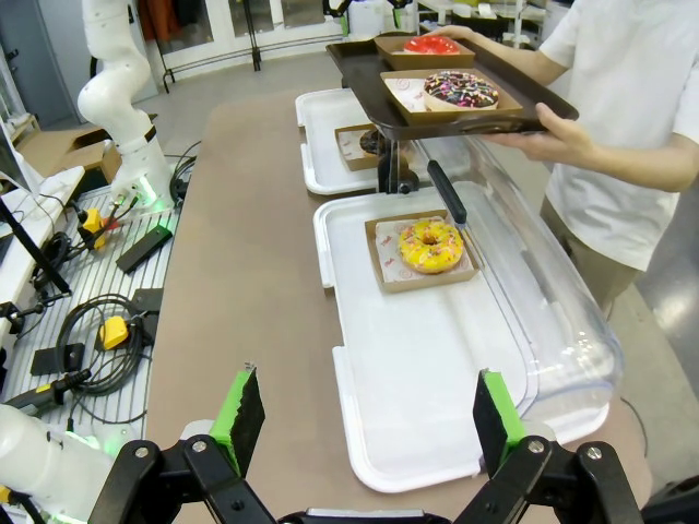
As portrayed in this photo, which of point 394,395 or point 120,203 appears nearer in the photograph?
point 394,395

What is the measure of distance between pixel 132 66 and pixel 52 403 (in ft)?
2.50

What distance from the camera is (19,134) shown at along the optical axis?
195.5 centimetres

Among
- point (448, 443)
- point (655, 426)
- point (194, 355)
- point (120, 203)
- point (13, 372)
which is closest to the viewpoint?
point (448, 443)

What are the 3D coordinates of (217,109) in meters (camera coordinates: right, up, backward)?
(-0.381, 0.463, -1.034)

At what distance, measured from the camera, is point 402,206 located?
2.085ft

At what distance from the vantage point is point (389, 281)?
0.54 metres

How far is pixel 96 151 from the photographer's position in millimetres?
2200

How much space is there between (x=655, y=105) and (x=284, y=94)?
3.043 ft

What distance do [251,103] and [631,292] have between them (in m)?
1.81

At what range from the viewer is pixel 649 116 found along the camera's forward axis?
46.0 centimetres

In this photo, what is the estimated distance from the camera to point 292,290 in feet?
1.85

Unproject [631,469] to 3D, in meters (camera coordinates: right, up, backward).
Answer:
(0.325, -0.230, -0.333)

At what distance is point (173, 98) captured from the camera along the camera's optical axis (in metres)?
3.31

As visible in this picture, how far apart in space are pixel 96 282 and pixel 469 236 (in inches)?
33.72

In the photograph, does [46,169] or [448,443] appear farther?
[46,169]

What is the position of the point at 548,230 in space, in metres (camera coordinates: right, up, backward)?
(0.207, 0.042, -0.378)

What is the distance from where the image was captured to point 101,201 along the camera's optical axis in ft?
3.38

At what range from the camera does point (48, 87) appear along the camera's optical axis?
2938 millimetres

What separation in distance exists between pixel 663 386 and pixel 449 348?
4.817ft

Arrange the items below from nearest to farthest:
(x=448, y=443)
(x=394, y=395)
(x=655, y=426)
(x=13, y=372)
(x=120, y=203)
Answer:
(x=448, y=443) → (x=394, y=395) → (x=13, y=372) → (x=120, y=203) → (x=655, y=426)

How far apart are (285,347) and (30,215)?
1.02 metres
